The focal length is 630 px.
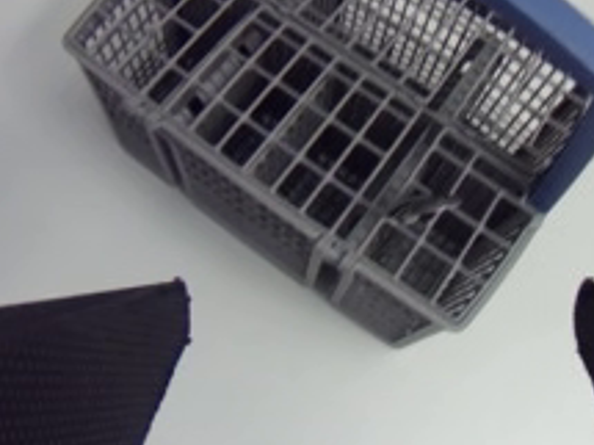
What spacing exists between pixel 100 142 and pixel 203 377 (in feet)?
0.51

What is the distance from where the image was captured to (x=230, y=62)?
0.889 ft

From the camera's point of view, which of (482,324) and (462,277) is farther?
(482,324)

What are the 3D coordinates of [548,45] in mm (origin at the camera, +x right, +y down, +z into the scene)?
(75, -52, 172)

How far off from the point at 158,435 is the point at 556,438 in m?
0.23

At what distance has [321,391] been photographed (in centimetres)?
34.4

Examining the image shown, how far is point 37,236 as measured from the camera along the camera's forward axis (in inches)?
14.22

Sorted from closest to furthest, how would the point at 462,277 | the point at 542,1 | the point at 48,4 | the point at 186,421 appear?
the point at 542,1
the point at 462,277
the point at 186,421
the point at 48,4

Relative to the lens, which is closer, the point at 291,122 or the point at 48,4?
the point at 291,122

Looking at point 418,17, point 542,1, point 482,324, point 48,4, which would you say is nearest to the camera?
point 542,1

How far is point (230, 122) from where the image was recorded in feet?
0.89

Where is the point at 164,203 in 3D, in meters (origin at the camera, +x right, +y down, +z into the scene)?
(-0.079, -0.010, 0.371)

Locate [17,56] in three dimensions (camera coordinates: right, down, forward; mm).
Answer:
(-197, -107, 395)

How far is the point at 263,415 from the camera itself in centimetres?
33.9

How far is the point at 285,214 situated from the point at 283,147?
2.9 centimetres

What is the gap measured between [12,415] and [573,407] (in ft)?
1.17

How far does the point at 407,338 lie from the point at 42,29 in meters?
0.32

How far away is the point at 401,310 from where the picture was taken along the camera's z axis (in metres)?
0.26

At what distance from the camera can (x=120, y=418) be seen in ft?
0.28

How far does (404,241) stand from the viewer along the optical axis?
0.25 meters

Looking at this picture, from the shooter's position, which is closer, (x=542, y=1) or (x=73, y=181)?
(x=542, y=1)

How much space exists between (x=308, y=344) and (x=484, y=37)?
191 mm

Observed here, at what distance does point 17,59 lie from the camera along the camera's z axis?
1.296 feet
